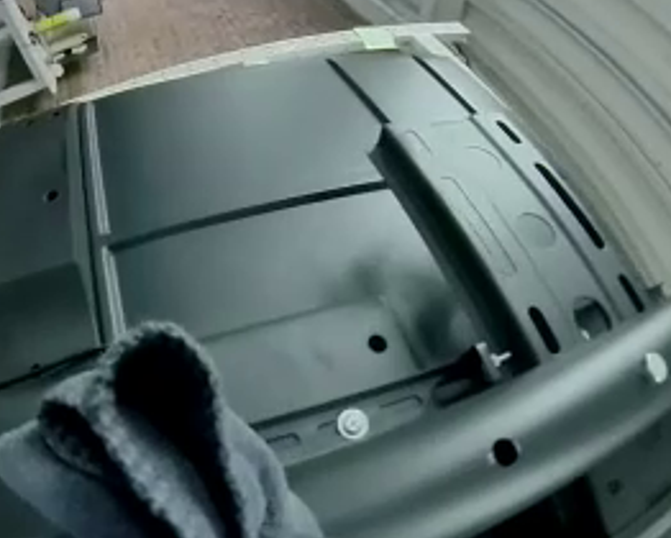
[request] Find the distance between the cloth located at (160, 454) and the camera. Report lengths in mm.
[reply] 67 mm
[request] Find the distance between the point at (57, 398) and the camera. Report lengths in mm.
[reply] 66 mm
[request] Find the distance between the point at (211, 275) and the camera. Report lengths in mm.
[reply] 294 mm
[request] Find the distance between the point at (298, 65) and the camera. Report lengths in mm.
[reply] 511 mm
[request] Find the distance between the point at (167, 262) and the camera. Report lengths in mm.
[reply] 293 mm
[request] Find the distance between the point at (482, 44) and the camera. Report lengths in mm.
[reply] 2110 mm
